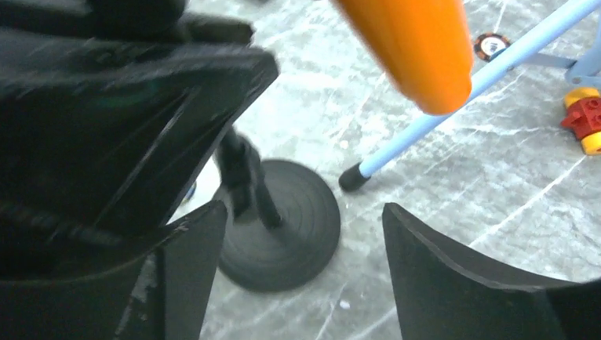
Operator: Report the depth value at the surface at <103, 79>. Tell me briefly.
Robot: Looks like 7 cm.
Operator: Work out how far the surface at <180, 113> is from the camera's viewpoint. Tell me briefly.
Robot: Roughly 10 cm.
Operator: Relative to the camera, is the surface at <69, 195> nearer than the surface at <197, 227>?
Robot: yes
